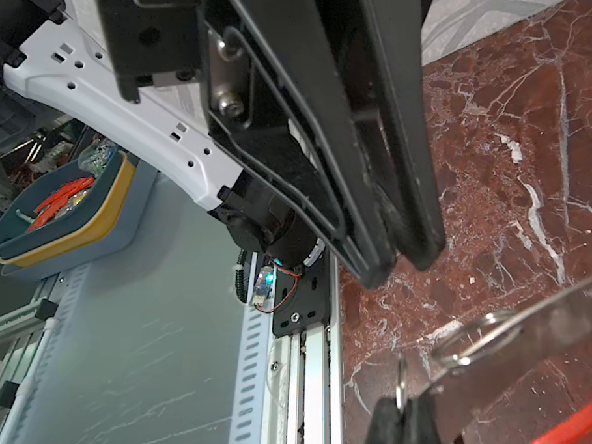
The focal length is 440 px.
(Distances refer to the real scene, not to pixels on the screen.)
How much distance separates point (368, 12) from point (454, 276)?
37.5cm

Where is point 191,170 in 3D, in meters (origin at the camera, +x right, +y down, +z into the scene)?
(-0.092, -0.047, 0.440)

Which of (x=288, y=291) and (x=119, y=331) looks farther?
(x=119, y=331)

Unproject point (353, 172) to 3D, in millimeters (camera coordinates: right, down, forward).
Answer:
(13, -10, 97)

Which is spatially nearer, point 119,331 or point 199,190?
point 199,190

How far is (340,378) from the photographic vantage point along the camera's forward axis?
45.8 centimetres

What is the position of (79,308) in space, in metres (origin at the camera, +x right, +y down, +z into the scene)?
(-0.318, 0.117, 0.792)

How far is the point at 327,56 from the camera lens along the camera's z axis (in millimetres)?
100

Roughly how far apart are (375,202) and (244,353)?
47.5 cm

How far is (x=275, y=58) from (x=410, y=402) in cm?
7.3

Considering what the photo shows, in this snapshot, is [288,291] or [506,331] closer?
[506,331]

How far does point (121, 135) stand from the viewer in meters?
0.425

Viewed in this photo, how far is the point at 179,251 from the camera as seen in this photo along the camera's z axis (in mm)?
725

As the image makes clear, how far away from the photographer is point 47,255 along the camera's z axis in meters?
0.823

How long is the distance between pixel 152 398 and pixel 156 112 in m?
0.329

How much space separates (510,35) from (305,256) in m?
0.408

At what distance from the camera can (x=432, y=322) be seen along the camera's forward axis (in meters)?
0.426

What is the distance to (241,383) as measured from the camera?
0.526m

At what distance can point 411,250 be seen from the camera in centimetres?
10.5

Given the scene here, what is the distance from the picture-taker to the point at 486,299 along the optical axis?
0.403 metres

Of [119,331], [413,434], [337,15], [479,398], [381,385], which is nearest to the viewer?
[413,434]

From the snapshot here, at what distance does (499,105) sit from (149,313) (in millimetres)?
541

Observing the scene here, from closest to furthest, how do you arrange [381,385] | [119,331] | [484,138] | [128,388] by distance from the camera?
1. [381,385]
2. [484,138]
3. [128,388]
4. [119,331]
